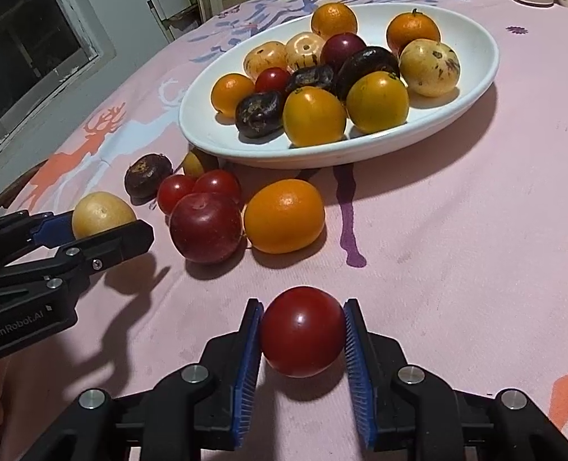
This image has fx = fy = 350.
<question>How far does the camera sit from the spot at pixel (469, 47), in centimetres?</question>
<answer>21.5 centimetres</answer>
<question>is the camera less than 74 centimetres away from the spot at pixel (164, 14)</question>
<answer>no</answer>
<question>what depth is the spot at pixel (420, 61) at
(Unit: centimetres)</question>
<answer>18.6 centimetres</answer>
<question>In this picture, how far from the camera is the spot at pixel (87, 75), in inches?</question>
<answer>46.3 inches</answer>
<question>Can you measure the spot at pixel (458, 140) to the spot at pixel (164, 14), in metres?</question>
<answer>1.653 metres</answer>
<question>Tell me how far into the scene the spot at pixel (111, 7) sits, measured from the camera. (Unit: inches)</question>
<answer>44.3 inches</answer>
